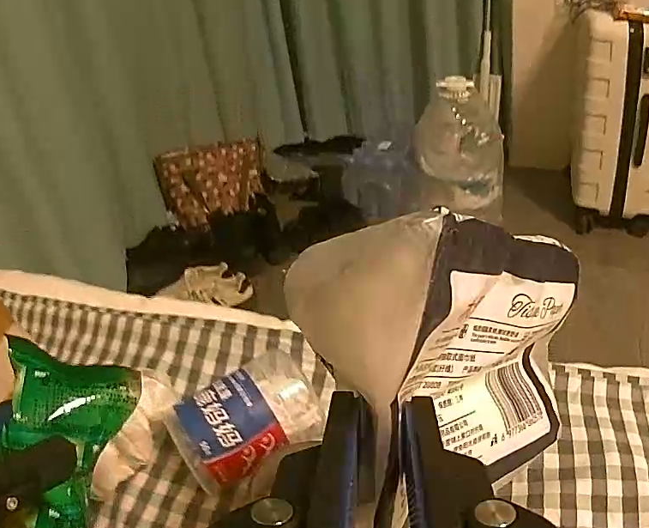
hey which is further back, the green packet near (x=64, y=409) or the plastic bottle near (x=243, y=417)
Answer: The plastic bottle.
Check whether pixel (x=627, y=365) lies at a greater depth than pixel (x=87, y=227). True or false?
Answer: False.
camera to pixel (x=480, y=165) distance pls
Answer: Approx. 131.6 centimeters.
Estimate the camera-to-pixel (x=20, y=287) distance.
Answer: Approx. 49.9 centimeters.
